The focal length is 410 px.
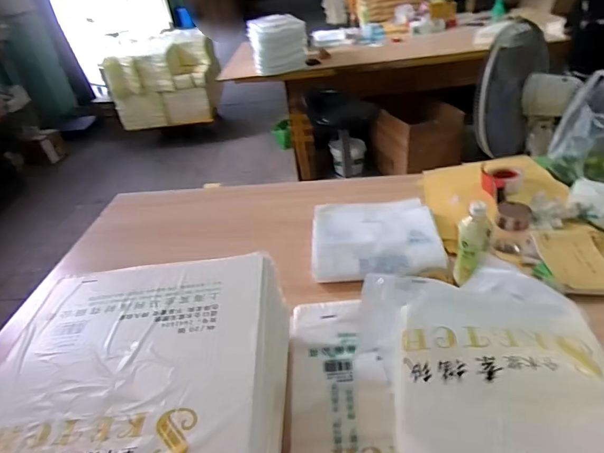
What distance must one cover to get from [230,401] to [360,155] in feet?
8.404

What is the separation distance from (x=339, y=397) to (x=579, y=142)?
945mm

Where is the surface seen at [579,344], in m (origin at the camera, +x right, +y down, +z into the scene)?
(0.367, 0.155, 0.545)

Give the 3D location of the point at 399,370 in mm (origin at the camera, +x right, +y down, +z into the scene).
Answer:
(131, 192, 552)

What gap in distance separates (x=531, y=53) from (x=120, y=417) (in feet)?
4.914

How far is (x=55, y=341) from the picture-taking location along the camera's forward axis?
0.644 m

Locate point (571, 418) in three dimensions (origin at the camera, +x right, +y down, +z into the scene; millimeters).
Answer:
(310, 221, 474)

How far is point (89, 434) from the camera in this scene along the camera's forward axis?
50.3 cm

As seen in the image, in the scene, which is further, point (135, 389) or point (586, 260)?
point (586, 260)

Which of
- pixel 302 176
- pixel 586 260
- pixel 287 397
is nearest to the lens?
pixel 287 397

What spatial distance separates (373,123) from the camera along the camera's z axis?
274.8 cm

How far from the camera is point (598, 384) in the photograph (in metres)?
0.496

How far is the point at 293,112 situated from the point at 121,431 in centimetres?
242.3

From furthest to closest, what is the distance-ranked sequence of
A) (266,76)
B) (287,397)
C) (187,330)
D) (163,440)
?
1. (266,76)
2. (287,397)
3. (187,330)
4. (163,440)

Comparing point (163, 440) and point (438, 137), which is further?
point (438, 137)

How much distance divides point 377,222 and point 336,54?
1.984 metres

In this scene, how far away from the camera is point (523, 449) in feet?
1.503

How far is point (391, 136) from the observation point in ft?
8.651

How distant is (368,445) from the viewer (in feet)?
2.118

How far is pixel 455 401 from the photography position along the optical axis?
500 mm

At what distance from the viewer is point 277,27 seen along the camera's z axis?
238.8cm

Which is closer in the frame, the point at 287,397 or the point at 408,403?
the point at 408,403

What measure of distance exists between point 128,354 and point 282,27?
2.236m
